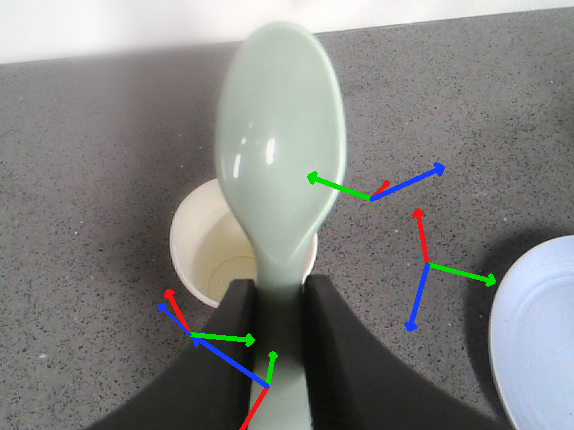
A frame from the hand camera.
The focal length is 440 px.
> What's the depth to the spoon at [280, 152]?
The distance from the camera to the spoon at [280, 152] is 11.0cm.
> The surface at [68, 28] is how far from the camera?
The z-distance from the camera to the surface at [68, 28] is 44.1cm.
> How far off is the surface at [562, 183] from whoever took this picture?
The surface at [562, 183] appears at a camera distance of 44.4cm.
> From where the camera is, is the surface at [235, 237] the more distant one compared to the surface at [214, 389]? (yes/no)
Yes.
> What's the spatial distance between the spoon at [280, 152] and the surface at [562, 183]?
The estimated distance from the surface at [562, 183] to the spoon at [280, 152] is 43.9cm.
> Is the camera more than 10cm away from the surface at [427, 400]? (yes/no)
No.
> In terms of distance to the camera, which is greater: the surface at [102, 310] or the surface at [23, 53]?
For the surface at [102, 310] versus the surface at [23, 53], the deeper object is the surface at [23, 53].
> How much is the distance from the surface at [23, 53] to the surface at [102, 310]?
Straight-line distance, the surface at [23, 53] to the surface at [102, 310]: 28.3cm.
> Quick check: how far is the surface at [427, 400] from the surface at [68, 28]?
The vector from the surface at [427, 400] to the surface at [68, 28] has a length of 48.0cm.
